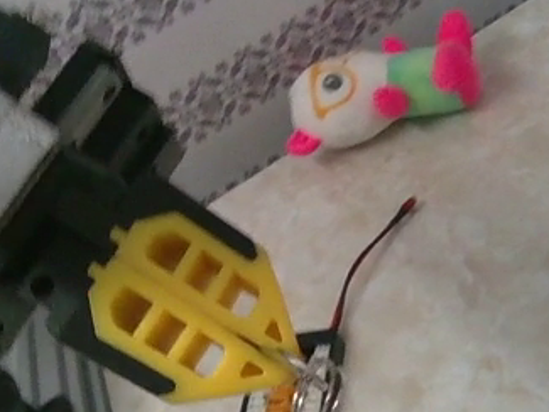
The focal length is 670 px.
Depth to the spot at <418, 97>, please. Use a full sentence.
The camera depth at the spot at <418, 97> is 63 cm.
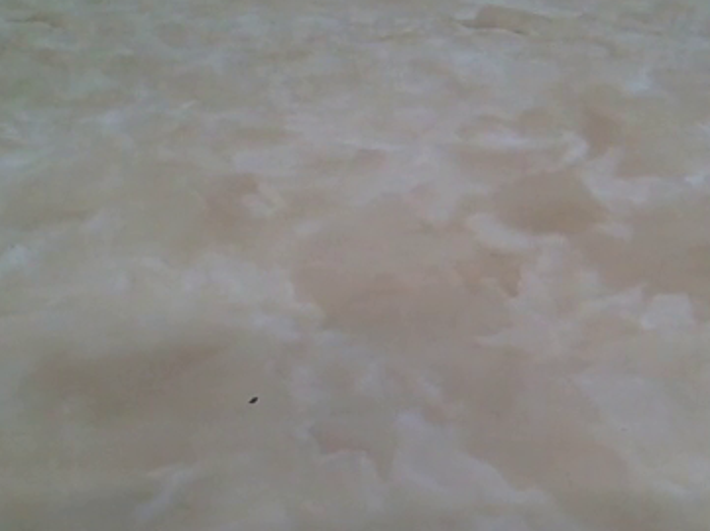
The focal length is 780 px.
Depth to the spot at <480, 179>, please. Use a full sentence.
The camera depth at the spot at <480, 179> is 28 cm.
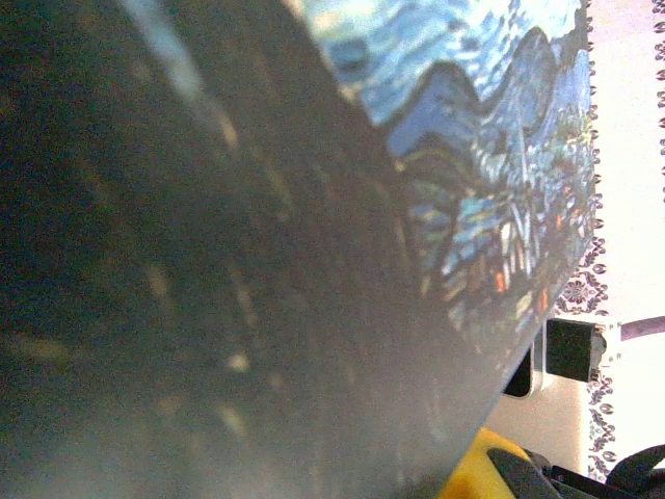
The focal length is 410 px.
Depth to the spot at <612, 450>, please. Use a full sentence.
The camera depth at the spot at <612, 450> is 51 cm.
